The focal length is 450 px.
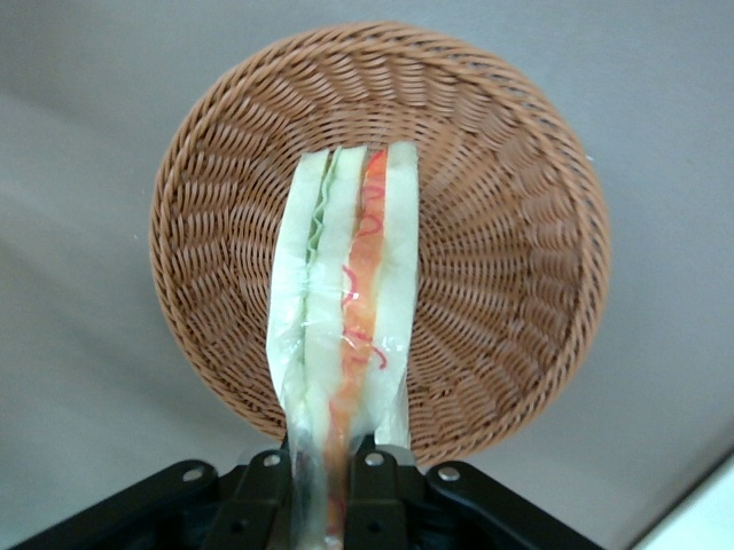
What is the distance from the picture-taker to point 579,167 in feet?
0.779

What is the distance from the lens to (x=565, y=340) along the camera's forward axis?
272 millimetres

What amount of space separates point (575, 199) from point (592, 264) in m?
0.039

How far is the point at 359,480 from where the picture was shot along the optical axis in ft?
0.350

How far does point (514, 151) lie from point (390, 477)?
217 mm

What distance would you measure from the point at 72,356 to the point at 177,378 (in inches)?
4.05

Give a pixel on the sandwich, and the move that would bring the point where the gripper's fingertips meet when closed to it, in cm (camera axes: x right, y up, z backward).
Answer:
(344,309), offset (0.4, 4.3, 2.5)

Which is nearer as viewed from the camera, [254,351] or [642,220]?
[642,220]

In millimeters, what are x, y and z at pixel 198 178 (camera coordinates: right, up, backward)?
(-112, 68, -291)

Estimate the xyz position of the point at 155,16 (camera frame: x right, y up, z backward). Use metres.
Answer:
(-0.146, 0.179, -0.300)

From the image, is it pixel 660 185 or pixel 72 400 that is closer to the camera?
pixel 660 185

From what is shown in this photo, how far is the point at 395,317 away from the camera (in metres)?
0.139

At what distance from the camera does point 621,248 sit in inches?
12.05

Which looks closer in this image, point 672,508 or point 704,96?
point 704,96

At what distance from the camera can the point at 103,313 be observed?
38.6cm

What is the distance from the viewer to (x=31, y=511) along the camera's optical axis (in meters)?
0.487

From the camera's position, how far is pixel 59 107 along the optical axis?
0.330 metres

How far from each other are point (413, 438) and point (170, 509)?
0.827 ft
